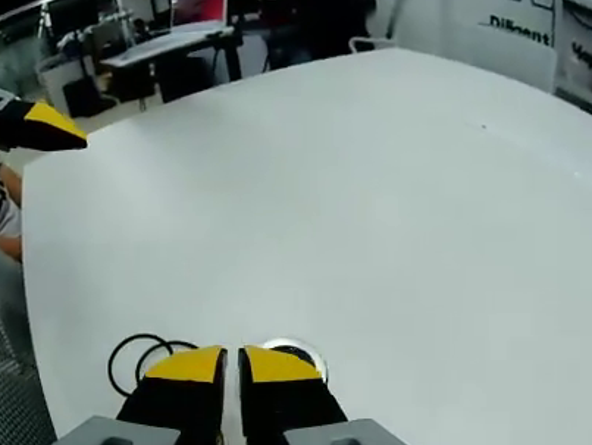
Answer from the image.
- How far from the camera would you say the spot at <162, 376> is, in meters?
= 0.077
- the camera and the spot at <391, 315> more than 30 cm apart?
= no
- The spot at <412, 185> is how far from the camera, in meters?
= 0.293
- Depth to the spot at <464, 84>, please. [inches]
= 24.3
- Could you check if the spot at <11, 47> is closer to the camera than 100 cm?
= no
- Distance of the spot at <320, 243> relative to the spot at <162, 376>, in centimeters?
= 17.1
